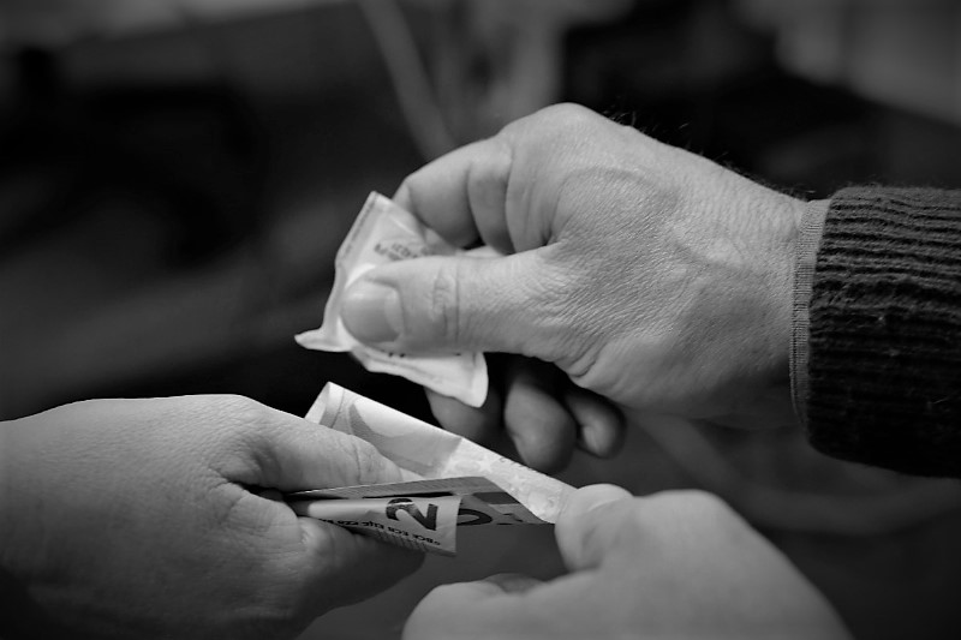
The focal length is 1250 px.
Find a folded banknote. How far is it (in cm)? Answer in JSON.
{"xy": [430, 484], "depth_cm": 33.5}
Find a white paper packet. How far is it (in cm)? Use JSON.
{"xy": [377, 250], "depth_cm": 42.6}
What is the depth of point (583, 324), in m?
0.397
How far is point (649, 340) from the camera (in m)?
0.392
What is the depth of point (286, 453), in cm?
35.6
